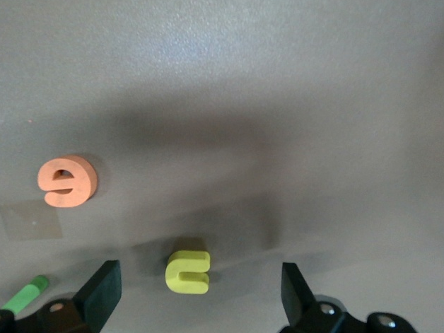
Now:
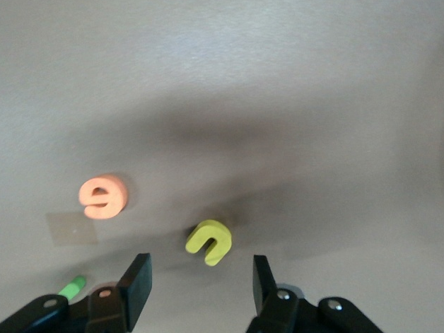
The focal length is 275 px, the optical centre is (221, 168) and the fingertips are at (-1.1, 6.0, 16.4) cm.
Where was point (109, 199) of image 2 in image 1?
[75, 184]
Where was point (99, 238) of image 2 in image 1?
[63, 231]
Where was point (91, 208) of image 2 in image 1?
[53, 194]
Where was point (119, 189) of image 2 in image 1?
[87, 173]
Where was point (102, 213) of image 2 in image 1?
[67, 200]
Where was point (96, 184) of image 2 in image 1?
[58, 166]
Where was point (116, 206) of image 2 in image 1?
[83, 193]
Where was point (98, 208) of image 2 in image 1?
[61, 194]
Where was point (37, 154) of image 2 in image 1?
out of view
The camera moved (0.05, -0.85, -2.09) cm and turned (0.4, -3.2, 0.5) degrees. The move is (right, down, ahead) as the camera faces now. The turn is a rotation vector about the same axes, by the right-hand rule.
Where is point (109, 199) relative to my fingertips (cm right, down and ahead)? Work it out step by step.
Same point in image 1: (75, 184)
Lens distortion: small
With the camera's turn undone = (75, 184) rotated by (-0.4, 3.2, -0.5) degrees = (94, 187)
Parallax in x = 94 - 109 = -15 px
Pixels from centre = 94 - 221 = -127 px
Depth = (focal length * move right - pixels from centre * move ahead) / parallax = (275 * 0.05 - (-127) * (-2.09)) / (-15) = (13.75 - 265.43) / (-15) = -251.68 / (-15) = 16.8 cm
Right of the camera = (x - centre x) * depth / focal length = (109 - 221) * 16.8 / 275 = -6.8 cm
Down from the camera = (y - centre y) * depth / focal length = (199 - 168) * 16.8 / 275 = 1.9 cm
From the fingertips = (right, down, depth) - fingertips = (-6.8, 1.9, 16.8) - (-1.1, 6.0, 16.4) = (-5.7, -4.1, 0.4) cm
Between the fingers? no
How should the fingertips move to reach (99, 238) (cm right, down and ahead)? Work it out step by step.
Same point in image 1: (63, 231)
Lens distortion: small
With the camera's turn undone = (63, 231) rotated by (-0.4, 3.2, -0.5) degrees = (83, 232)
Parallax in x = 83 - 99 = -16 px
Pixels from centre = 83 - 221 = -138 px
Depth = (focal length * move right - pixels from centre * move ahead) / parallax = (275 * 0.05 - (-138) * (-2.09)) / (-16) = (13.75 - 288.42) / (-16) = -274.67 / (-16) = 17.2 cm
Right of the camera = (x - centre x) * depth / focal length = (99 - 221) * 17.2 / 275 = -7.6 cm
Down from the camera = (y - centre y) * depth / focal length = (238 - 168) * 17.2 / 275 = 4.4 cm
From the fingertips = (right, down, depth) - fingertips = (-7.6, 4.4, 17.2) - (-1.1, 6.0, 16.4) = (-6.5, -1.6, 0.8) cm
Between the fingers? no
